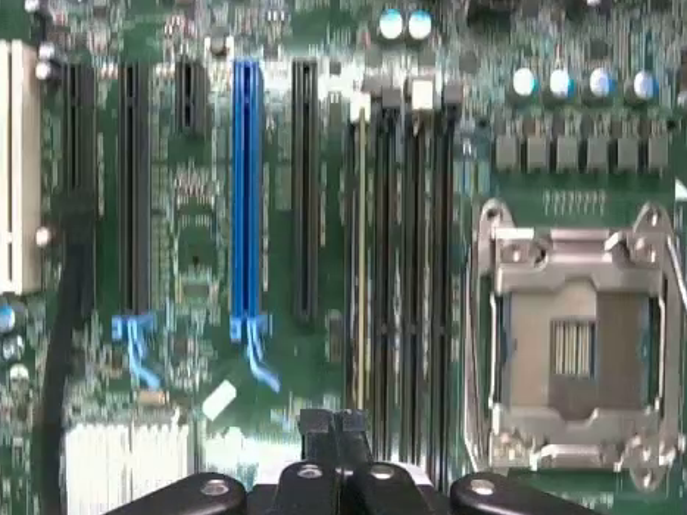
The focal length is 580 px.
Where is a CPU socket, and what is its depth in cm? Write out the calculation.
Pixel: (570, 334)
Opposite edges: (575, 228), (580, 468)
Apparent size = √((580 - 575)² + (468 - 228)²) = 240 px
Real size ≈ 8.5 cm
Distance from the camera = focal length · real size / apparent size = 580 · 8.5 / 240 = 20.5 cm
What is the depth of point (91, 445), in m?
0.205
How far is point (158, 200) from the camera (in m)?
0.211
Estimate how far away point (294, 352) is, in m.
0.211
